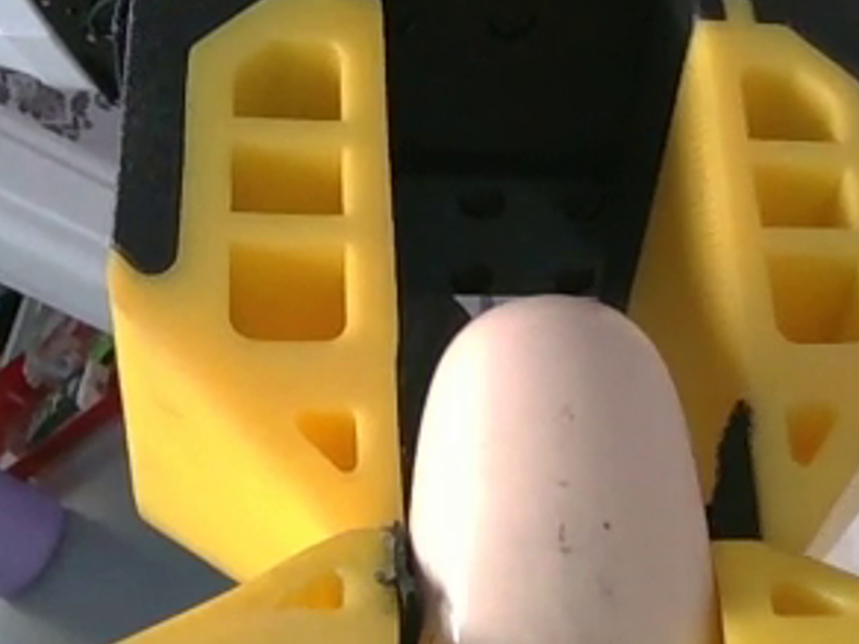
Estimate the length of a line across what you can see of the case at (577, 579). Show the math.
Physical span ≈ 2.0 cm
Edge pixels: (419, 579), (713, 579)
Span in the image = 713 − 419 = 294 px
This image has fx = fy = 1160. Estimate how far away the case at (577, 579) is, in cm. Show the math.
Depth = focal length × physical span / span in the image = 1160 × 2.0 / 294 = 7.9 cm
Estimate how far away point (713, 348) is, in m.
0.117
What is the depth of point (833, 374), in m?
0.111
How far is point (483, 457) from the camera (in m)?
0.082
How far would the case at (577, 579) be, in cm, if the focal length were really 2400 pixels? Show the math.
Depth = focal length × physical span / span in the image = 2400 × 2.0 / 294 = 16.3 cm
